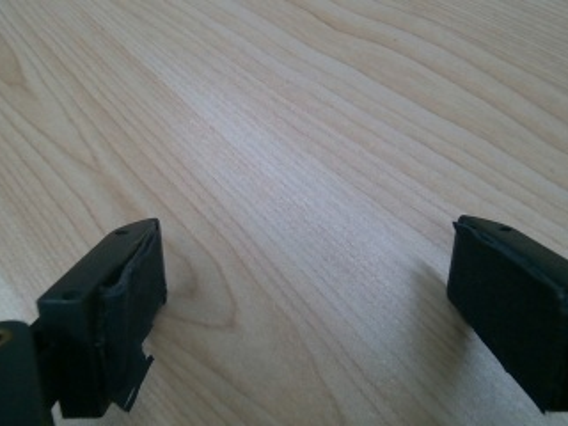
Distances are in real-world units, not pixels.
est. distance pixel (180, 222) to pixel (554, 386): 0.09 meters.
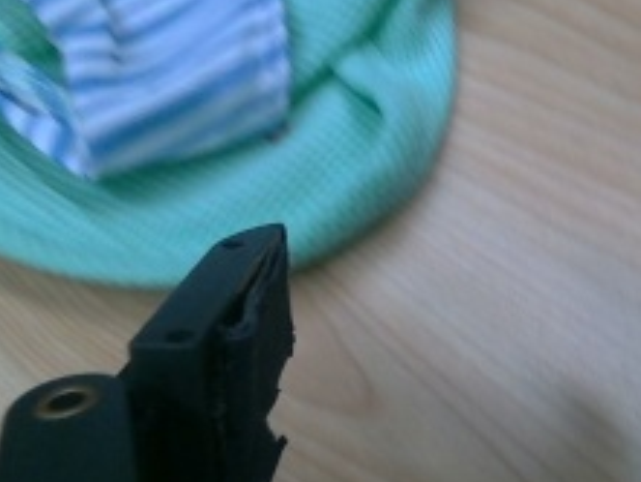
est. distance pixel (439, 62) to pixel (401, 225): 0.05 meters.
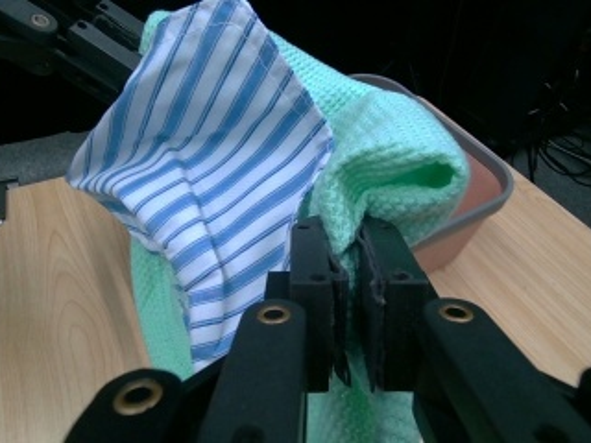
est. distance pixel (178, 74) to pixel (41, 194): 0.32 meters.
